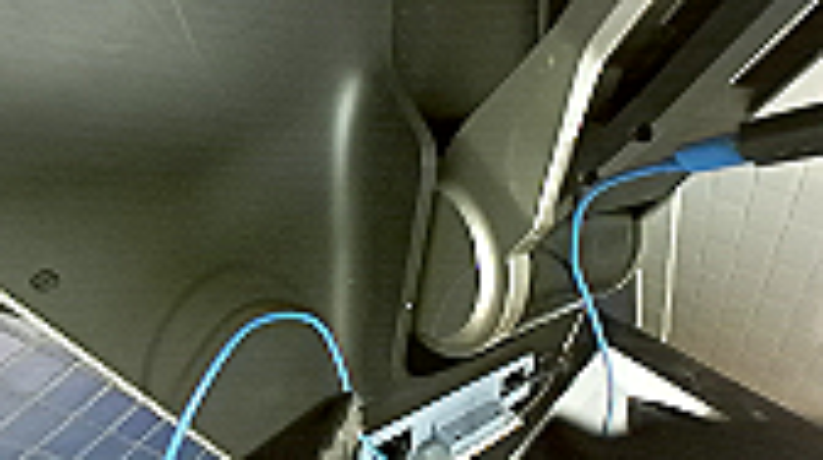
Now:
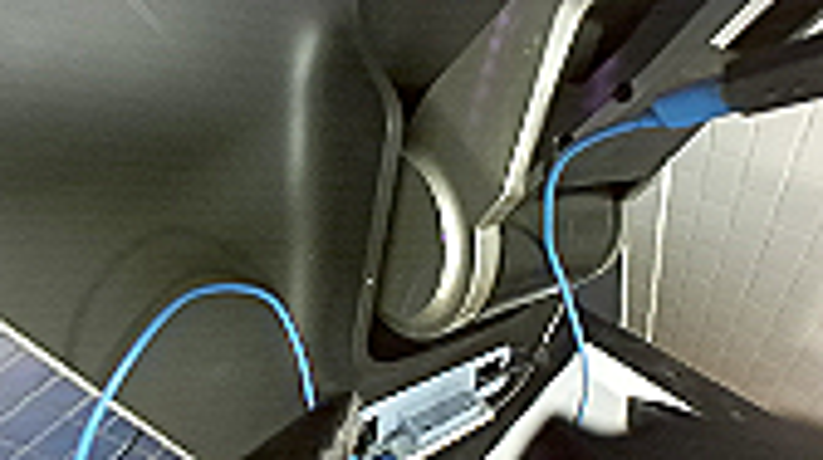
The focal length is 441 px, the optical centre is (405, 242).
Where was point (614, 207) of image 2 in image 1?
[634, 225]
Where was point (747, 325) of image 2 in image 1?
[764, 322]
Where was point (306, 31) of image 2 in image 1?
[346, 80]
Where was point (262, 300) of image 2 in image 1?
[308, 325]
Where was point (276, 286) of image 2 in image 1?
[321, 310]
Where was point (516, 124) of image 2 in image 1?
[546, 160]
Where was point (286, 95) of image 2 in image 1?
[328, 137]
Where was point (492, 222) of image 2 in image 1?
[523, 250]
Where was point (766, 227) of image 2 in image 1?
[781, 224]
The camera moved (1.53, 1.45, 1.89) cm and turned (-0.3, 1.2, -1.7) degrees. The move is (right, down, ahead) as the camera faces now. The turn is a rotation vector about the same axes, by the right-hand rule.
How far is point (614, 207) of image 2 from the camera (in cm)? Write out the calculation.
Same point in image 1: (634, 225)
Lens distortion: small
With the camera's turn undone = (634, 225) rotated by (0.3, -1.2, 1.7) degrees = (623, 229)
Shift in y = 229 - 207 = 22 px
Pixels from centre = 229 - 242 = -13 px
Depth = (focal length * move down - pixels from centre * move ahead) / shift = (441 * 1.45 - (-13) * 1.89) / 22 = (639.45 - (-24.57)) / 22 = 664.02 / 22 = 30.2 cm
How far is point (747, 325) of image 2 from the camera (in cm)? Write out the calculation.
Same point in image 1: (764, 322)
Lens distortion: small
With the camera's turn undone = (764, 322) rotated by (0.3, -1.2, 1.7) degrees = (746, 329)
Shift in y = 329 - 325 = 4 px, too small to triangulate
Estimated depth ~ 122.9 cm
